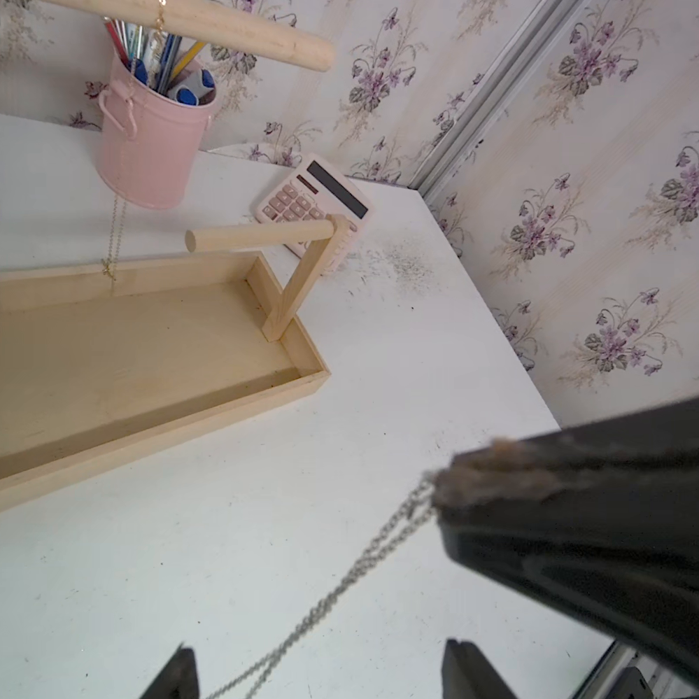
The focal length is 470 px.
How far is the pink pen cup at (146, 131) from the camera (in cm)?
46.1
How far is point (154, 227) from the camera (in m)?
0.49
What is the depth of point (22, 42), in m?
0.44
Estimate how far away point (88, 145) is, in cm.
49.5
